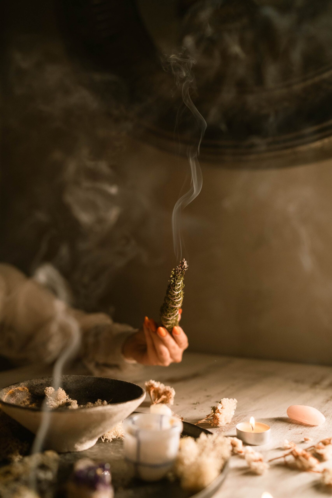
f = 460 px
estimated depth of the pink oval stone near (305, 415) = 23.3 in.
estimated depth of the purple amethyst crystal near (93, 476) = 15.1 in.
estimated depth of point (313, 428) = 22.9 in.
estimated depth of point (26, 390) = 20.4 in.
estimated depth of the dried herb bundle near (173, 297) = 24.3 in.
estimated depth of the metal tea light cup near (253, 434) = 20.5 in.
